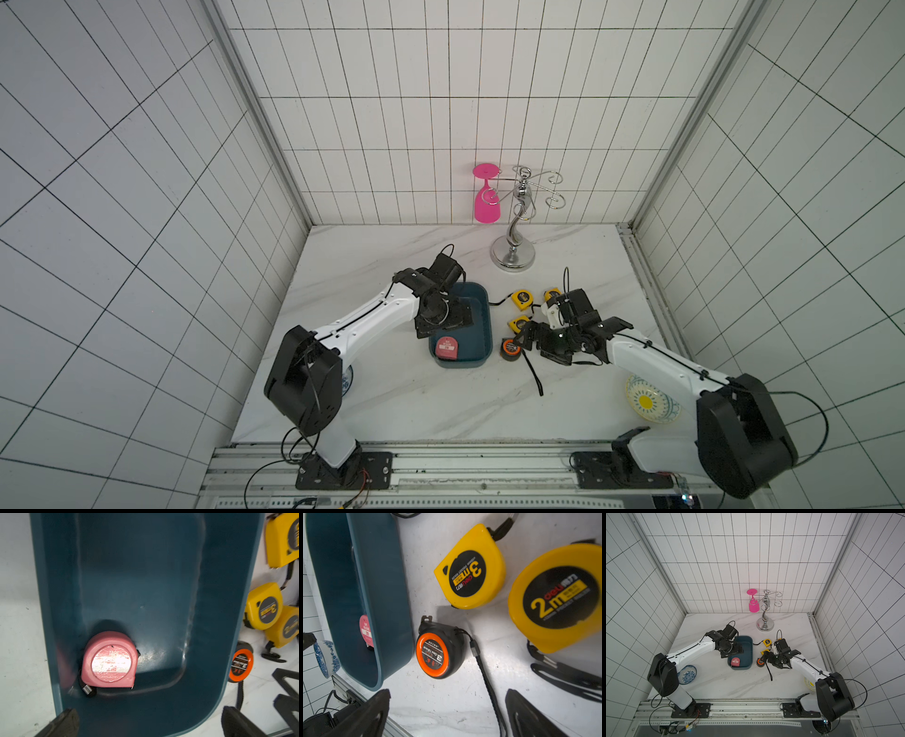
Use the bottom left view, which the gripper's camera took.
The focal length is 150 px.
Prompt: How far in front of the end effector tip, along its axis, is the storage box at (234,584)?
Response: 8.5 cm.

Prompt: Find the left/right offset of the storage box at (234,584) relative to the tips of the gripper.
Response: Right: 8.6 cm.

